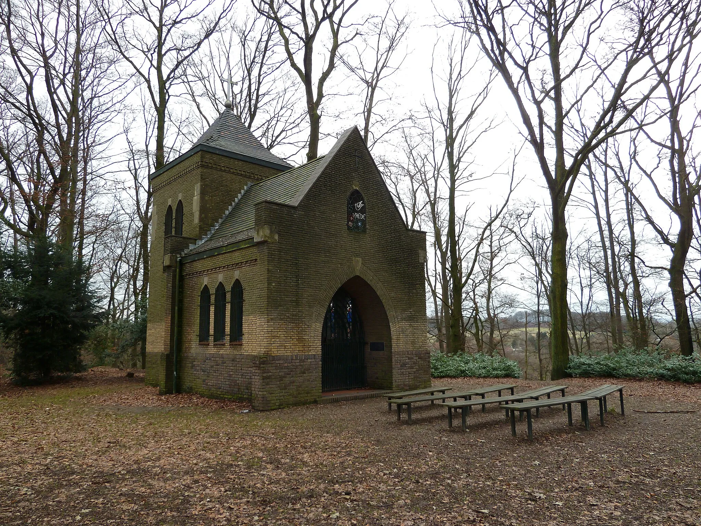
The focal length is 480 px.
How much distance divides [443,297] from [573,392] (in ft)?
44.9

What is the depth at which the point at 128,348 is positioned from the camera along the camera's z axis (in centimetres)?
2222

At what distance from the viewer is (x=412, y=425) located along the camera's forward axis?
32.0 ft

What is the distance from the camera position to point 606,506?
5.13 meters

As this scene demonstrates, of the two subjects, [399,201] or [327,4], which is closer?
[327,4]

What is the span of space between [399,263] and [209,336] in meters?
6.27

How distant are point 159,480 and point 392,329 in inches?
376

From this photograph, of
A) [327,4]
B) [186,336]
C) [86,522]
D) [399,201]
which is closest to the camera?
[86,522]

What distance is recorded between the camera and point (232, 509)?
17.1ft

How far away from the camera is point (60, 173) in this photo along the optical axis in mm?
20984

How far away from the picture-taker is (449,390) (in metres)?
14.8

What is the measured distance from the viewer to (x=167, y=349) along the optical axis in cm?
1534

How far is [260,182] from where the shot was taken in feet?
57.1

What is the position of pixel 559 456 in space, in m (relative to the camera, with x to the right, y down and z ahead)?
(3.11, 2.87, 7.20)

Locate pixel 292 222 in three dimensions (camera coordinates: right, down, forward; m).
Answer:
(-1.53, -1.07, 12.83)

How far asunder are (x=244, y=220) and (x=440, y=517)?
1177 centimetres

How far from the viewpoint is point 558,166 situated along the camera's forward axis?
17.9m

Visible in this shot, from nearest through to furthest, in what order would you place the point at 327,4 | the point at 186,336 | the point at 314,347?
1. the point at 314,347
2. the point at 186,336
3. the point at 327,4

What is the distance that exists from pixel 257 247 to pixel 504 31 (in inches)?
423

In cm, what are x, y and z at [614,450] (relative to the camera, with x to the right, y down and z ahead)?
(406, 289, 746)

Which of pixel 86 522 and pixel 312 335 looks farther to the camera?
pixel 312 335

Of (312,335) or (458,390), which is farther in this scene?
(458,390)

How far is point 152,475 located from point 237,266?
7473 mm
